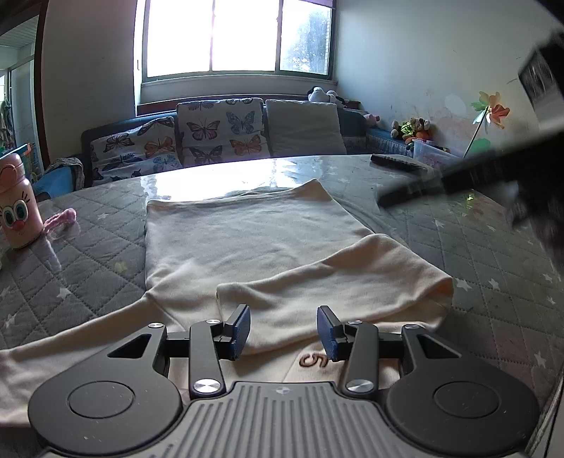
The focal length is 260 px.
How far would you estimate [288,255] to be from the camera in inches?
11.38

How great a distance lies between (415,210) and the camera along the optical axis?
0.415 metres

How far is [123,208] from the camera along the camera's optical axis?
0.372 m

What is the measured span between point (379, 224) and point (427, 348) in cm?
30.9

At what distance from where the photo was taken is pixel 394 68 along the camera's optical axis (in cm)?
177.1

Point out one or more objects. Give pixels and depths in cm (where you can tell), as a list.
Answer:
- dark remote [395, 162]: 63.6 cm
- pink cartoon bottle [15, 200]
- quilted grey table [88, 281]: 22.7 cm

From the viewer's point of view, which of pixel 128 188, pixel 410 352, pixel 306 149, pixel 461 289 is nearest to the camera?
pixel 410 352

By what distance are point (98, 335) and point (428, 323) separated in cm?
28.5

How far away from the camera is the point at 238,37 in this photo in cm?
201.6

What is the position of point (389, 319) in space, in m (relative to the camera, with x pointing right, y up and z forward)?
(0.090, -0.062, 0.207)

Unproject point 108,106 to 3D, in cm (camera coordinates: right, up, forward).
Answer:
(-127.5, 101.5, 135.3)

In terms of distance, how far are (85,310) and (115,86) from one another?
193.9cm

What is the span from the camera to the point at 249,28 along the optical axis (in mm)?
1989

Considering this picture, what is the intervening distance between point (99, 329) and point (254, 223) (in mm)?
232

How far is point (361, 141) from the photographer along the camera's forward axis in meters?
2.073

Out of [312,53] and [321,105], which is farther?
[312,53]

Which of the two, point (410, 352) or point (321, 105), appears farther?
point (321, 105)

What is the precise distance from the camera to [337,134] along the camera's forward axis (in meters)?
1.904
